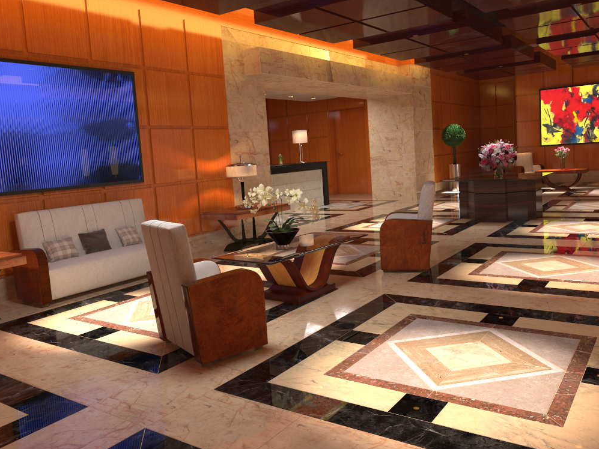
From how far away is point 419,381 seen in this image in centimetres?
314

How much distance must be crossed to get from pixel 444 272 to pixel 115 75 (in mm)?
4685

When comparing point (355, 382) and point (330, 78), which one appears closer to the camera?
point (355, 382)

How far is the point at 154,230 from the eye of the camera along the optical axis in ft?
11.9

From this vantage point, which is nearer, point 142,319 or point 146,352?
point 146,352

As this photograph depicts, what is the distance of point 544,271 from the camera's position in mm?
5497

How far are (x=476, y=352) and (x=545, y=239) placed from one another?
4.38 metres

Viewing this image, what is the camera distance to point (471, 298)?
472 centimetres

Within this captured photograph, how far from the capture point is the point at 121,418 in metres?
2.94

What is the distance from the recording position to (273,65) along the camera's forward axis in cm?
890

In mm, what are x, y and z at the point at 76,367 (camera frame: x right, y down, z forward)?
(-1541, 985, 3727)

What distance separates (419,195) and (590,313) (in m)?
10.1

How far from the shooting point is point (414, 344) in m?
3.72

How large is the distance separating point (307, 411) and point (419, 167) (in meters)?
11.9

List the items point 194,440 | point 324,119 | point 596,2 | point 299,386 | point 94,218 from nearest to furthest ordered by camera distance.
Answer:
point 194,440
point 299,386
point 94,218
point 596,2
point 324,119

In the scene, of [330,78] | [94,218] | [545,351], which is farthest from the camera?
[330,78]

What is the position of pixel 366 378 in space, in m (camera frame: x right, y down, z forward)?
(0.40, 0.92, 3.23)

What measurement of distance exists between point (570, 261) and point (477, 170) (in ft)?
45.8

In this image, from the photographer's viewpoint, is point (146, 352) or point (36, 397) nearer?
point (36, 397)

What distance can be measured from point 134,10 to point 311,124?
10.4 meters

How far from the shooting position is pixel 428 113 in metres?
14.5

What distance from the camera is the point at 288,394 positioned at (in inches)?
122

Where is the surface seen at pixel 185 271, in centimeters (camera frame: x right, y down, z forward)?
(-74, 31, 349)
